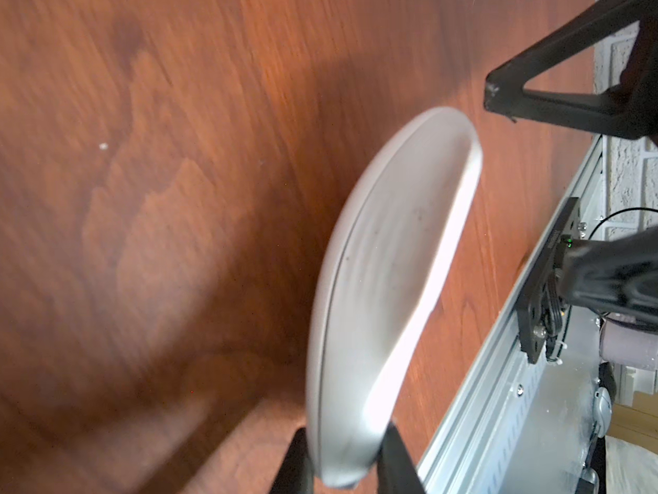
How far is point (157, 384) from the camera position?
89 mm

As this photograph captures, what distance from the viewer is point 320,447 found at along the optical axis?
81 mm

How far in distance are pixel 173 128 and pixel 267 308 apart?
2.10 inches

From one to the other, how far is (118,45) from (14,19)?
0.053 feet

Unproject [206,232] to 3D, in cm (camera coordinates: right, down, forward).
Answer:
(-3.1, -0.4, 9.4)

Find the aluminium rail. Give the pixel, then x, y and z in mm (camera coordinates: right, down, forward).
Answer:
(495,401), at (128, 111, 267)

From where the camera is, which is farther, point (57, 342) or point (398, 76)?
point (398, 76)

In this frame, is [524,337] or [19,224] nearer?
[19,224]

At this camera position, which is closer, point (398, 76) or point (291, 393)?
point (291, 393)

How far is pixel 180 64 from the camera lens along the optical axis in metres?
0.09

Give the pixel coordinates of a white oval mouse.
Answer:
(386,267)

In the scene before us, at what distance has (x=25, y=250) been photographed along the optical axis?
70mm

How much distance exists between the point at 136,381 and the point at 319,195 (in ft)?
0.23

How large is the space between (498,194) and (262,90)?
0.629 ft

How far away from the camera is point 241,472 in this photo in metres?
0.11

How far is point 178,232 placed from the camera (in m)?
0.09

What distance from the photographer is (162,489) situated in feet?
0.30

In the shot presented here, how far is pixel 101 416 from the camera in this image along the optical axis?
0.08m

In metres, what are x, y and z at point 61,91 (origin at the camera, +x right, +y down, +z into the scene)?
(-0.052, -0.029, 0.071)
